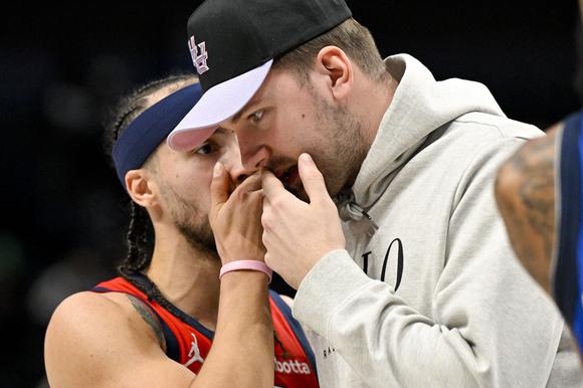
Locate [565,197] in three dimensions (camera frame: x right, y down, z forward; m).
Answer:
(0.48, 0.01, 3.78)

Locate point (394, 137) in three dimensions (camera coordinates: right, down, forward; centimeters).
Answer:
(26, -14, 546)

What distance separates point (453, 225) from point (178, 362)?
183 cm

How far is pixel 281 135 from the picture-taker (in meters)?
5.56

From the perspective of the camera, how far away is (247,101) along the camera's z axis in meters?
5.39

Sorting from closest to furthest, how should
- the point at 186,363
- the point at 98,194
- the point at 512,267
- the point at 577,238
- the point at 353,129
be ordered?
1. the point at 577,238
2. the point at 512,267
3. the point at 353,129
4. the point at 186,363
5. the point at 98,194

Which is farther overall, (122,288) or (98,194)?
(98,194)

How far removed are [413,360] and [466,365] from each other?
0.46 ft

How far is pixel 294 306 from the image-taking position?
512cm

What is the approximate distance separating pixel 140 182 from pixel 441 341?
2.94 m

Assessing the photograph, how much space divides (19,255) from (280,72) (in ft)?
41.8

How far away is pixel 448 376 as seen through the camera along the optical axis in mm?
4612

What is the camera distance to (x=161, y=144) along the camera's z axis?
7337 mm

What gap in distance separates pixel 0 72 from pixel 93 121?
4.68 ft

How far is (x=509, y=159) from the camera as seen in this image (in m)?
4.07

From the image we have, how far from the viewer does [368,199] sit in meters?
5.66

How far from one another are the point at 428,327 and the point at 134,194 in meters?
2.83

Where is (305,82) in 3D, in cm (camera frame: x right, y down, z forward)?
(4, -29, 556)

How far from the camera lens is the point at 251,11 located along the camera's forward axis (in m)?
5.56

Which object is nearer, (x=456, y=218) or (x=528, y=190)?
(x=528, y=190)

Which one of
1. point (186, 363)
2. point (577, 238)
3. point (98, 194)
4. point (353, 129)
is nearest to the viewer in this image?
point (577, 238)

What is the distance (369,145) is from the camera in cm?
566

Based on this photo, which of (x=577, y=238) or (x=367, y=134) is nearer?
(x=577, y=238)
